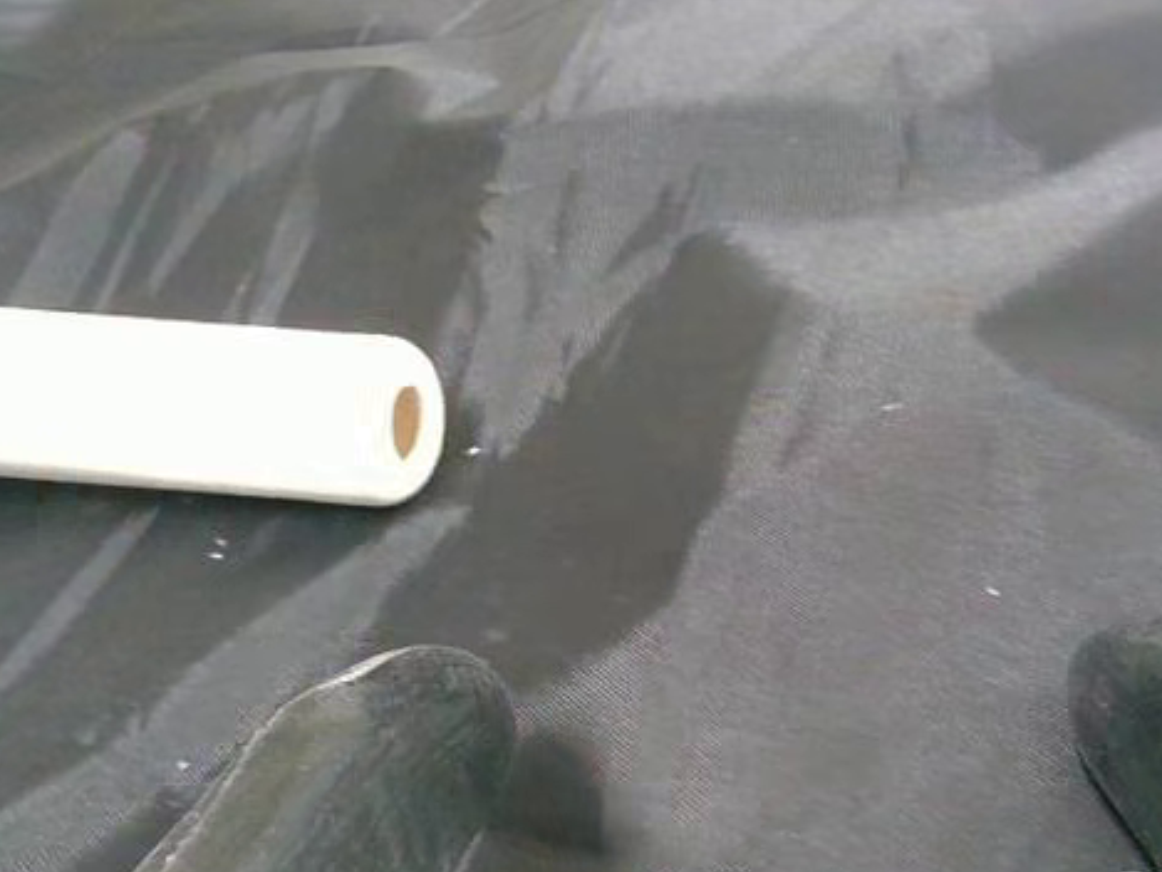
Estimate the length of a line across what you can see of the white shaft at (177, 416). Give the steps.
Physical size ≈ 2.1 cm
Opposite edges: (172, 485), (184, 322)
Size in pixels = √((184 - 172)² + (485 - 322)²) = 163 px
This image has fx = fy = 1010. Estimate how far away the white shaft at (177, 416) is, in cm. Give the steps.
Distance from the camera = focal length × physical size / size in pixels = 1010 × 2.1 / 163 = 13.0 cm
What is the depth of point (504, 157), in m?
0.174
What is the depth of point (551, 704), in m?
0.116
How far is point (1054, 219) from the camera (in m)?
0.145
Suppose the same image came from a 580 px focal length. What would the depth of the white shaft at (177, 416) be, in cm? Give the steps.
Distance from the camera = focal length × physical size / size in pixels = 580 × 2.1 / 163 = 7.5 cm
